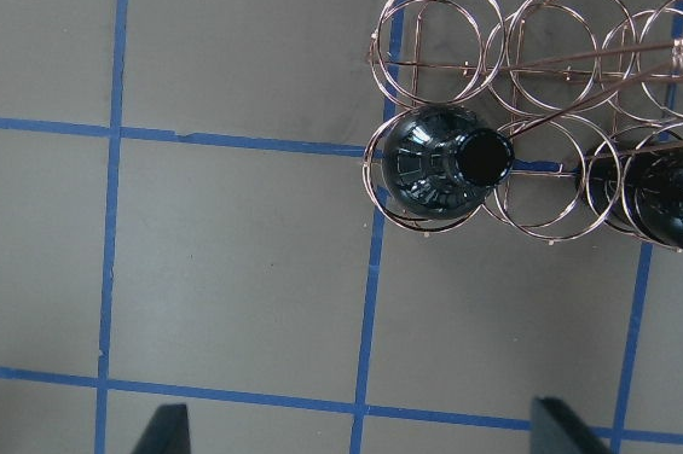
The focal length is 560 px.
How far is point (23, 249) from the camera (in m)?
0.518
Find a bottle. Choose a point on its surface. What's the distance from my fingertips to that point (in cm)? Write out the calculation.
Where the fingertips would meet: pixel (356, 412), depth ≈ 16.0 cm
Bottle: pixel (445, 161), depth ≈ 26.4 cm
Ahead = object depth - fingertip depth = 26.4 - 16.0 = 10.4 cm
Right of the fingertips ≈ 4.9 cm
Down from the fingertips ≈ -8.0 cm
Distance = √(ahead² + right² + down²) = √(10.4² + 4.9² + (-8.0)²) = 14.0 cm
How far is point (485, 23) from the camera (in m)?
0.478
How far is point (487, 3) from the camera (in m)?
0.476
